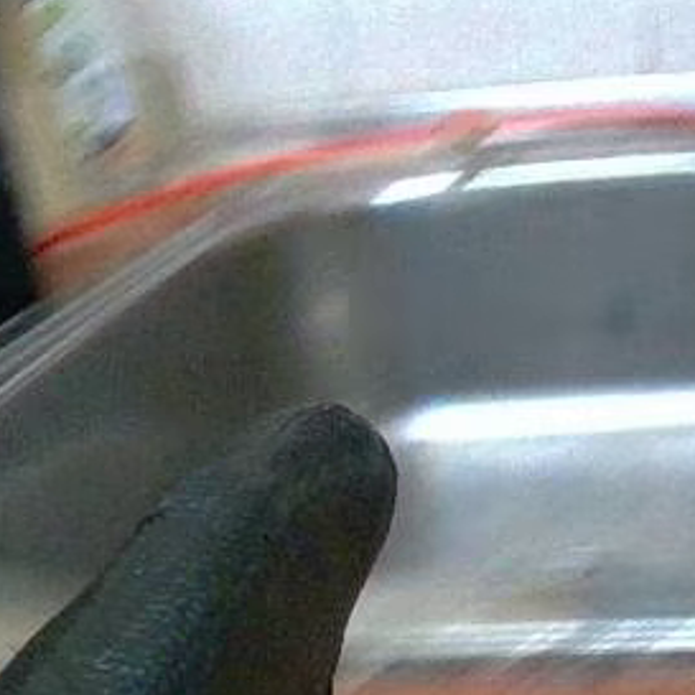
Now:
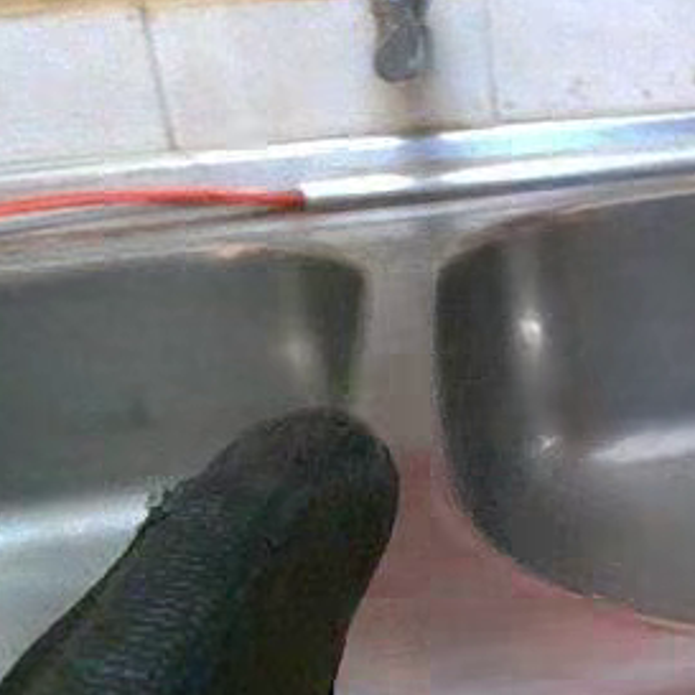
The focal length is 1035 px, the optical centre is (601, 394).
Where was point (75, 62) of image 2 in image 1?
out of view
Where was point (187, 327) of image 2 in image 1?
[690, 238]
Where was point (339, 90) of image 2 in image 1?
out of view
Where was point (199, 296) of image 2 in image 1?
out of view
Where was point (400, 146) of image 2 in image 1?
out of view
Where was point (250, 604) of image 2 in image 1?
on the gripper
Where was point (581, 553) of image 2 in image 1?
out of view
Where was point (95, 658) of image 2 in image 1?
on the gripper
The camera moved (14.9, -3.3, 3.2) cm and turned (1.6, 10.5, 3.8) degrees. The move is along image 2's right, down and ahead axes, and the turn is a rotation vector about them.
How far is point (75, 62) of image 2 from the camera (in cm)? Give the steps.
Same point in image 1: out of view, so can't triangulate
Estimated depth: about 55.3 cm
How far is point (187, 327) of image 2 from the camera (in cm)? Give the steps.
Same point in image 1: (690, 238)
Lens distortion: small
Corrected for the turn = (690, 238) rotated by (-1.6, -10.5, -3.8) degrees = (490, 268)
Disparity in x = 490 - 187 = 303 px
Pixels from centre = 490 - 601 = -111 px
Depth = (focal length * move right - pixels from centre * move ahead) / disparity = (1035 * 14.9 - (-111) * 3.2) / 303 = (15421.5 - (-355.2)) / 303 = 15776.7 / 303 = 52.1 cm
